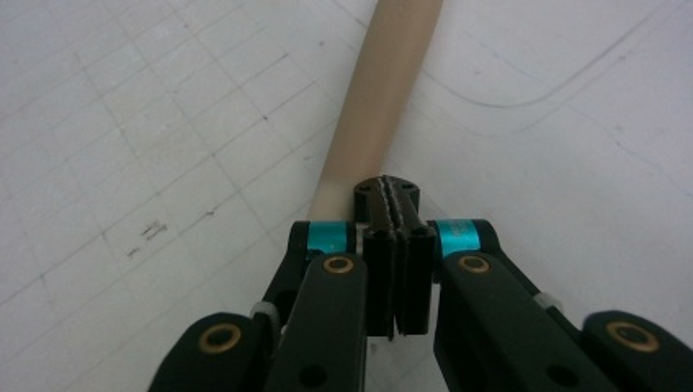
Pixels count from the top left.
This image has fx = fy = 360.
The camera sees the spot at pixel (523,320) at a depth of 5.4 centimeters.
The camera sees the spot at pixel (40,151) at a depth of 14.1 centimeters.
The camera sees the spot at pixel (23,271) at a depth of 12.2 centimeters.
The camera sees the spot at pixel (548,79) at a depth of 12.4 centimeters.
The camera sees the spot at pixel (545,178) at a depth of 11.1 centimeters.
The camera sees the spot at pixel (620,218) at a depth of 10.3 centimeters.
